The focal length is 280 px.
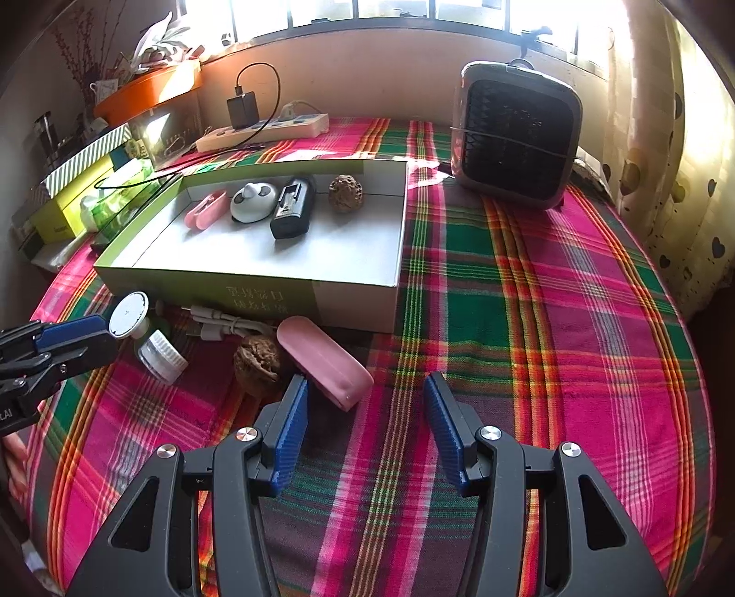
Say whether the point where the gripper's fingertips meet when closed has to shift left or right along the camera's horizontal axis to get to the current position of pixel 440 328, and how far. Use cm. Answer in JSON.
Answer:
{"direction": "right", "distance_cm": 3.9}

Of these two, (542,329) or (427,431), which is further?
(542,329)

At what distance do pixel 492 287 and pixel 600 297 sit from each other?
95mm

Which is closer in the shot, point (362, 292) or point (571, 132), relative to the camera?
point (362, 292)

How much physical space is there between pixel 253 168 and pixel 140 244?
0.429 feet

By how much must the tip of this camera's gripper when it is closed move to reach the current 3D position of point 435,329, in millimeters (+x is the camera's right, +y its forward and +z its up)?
(36, 19, 25)

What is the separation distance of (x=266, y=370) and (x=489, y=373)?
0.10 metres

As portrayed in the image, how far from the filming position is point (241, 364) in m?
0.12

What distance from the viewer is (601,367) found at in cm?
12.4

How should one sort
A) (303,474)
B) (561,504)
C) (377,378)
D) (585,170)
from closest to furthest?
(561,504)
(303,474)
(377,378)
(585,170)

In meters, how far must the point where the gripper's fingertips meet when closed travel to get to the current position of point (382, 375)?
0.009

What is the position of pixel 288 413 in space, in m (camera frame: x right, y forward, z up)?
(-0.026, 0.088, -0.035)

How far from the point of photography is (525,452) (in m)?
0.07

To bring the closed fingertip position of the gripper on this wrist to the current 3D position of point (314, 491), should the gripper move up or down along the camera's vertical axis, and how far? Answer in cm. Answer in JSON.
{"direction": "down", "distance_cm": 4.0}

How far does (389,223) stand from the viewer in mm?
207

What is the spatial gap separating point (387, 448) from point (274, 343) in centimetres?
6.8

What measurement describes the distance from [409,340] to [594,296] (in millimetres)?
149

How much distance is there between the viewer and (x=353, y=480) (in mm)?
102

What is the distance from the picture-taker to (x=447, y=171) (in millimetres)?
272

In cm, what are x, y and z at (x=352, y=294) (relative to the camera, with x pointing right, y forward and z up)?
(-0.6, 12.4, 0.6)

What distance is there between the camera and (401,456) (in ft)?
0.35

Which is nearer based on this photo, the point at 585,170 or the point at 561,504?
the point at 561,504

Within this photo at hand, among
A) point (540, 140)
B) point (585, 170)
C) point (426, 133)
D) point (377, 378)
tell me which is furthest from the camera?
point (426, 133)

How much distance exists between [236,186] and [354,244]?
15.2cm

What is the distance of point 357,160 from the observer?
0.21 meters

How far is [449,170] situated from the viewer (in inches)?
10.67

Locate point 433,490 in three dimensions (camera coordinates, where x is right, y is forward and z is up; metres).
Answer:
(0.028, 0.097, -0.075)
